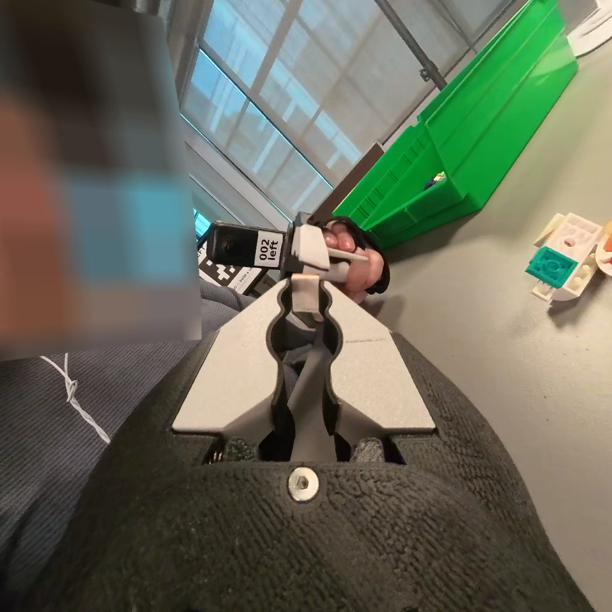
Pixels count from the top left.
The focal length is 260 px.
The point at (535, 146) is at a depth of 0.267 meters.
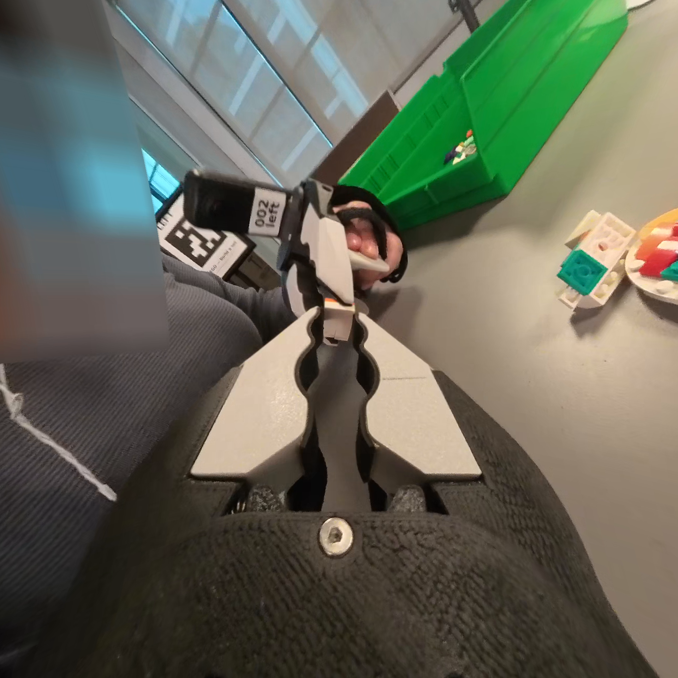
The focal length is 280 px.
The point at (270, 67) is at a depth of 2.437 meters.
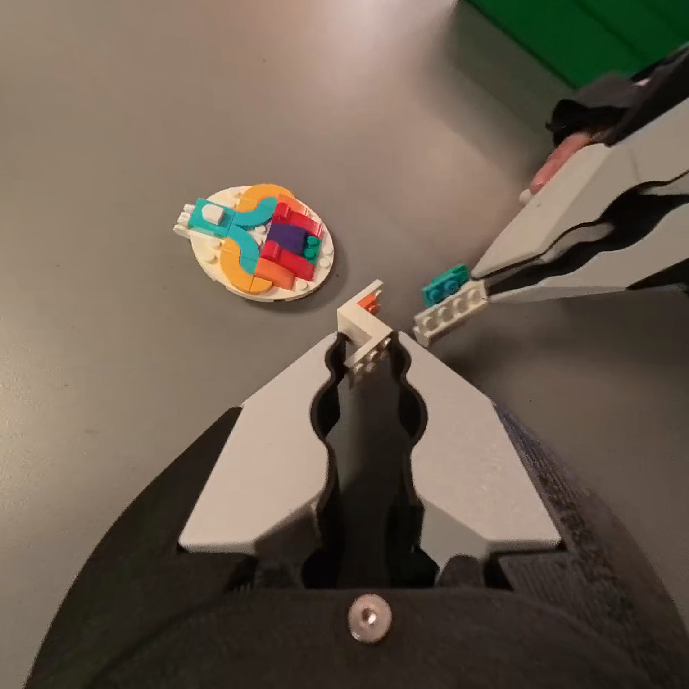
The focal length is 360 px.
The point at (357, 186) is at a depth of 0.226 meters.
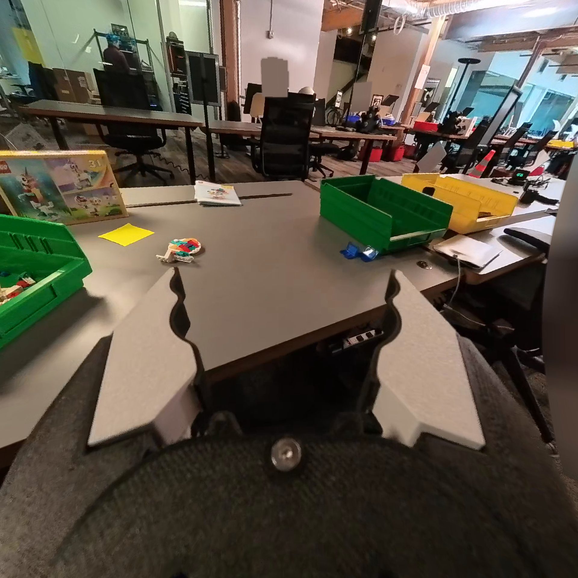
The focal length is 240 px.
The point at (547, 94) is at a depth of 4.824 meters.
